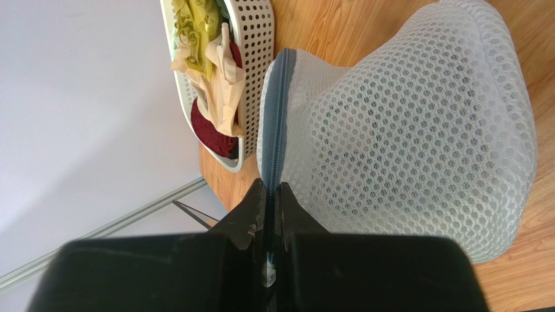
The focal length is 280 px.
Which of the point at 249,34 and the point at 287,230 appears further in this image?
the point at 249,34

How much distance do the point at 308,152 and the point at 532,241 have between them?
0.26m

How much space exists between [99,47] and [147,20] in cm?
10.5

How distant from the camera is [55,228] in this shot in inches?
31.97

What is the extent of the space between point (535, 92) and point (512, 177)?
0.11m

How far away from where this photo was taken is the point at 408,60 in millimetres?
172

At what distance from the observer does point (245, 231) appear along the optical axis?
0.08m

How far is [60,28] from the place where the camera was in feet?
1.56

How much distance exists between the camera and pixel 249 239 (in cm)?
7.3

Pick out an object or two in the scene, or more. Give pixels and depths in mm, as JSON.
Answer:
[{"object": "laundry bag", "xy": [417, 130], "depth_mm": 163}]

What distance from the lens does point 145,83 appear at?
65.6cm

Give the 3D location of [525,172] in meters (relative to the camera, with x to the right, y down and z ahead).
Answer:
(0.143, 0.010, 0.157)

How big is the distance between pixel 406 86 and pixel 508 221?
9.6cm

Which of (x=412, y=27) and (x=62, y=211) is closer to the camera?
(x=412, y=27)

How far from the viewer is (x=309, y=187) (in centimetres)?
16.2

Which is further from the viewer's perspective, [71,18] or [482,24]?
[71,18]

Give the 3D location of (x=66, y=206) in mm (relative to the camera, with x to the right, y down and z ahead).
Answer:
(-583, 145, 779)

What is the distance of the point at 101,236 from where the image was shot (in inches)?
36.88
